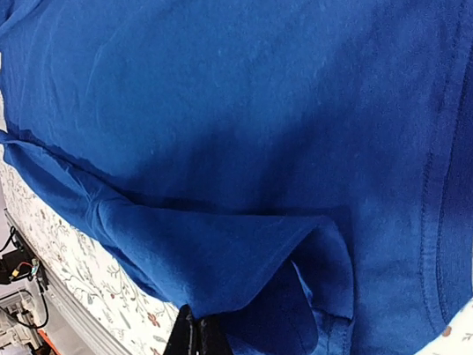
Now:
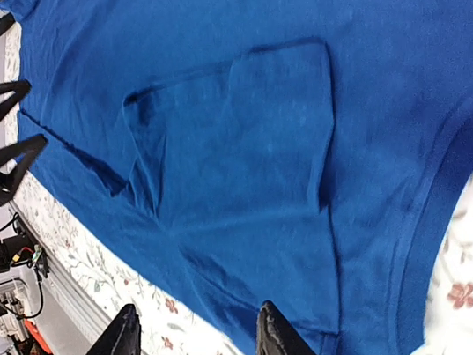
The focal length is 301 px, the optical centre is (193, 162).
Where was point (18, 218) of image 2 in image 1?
[16, 232]
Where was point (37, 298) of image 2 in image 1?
[42, 308]
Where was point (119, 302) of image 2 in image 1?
[110, 314]
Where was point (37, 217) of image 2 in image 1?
[31, 231]
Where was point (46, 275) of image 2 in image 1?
[46, 287]
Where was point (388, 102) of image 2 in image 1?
[339, 119]
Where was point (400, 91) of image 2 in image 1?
[352, 104]
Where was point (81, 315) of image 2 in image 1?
[81, 325]
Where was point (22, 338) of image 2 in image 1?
[36, 346]
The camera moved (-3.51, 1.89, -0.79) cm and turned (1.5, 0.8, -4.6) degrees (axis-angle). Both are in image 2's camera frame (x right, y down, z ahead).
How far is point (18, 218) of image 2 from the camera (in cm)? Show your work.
Match in image 1: (16, 232)
Lens distortion: too large to triangulate
Depth by eye ≈ 64.0 cm
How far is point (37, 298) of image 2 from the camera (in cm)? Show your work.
Match in image 1: (42, 308)
Lens distortion: too large to triangulate
Depth by eye ≈ 70.3 cm
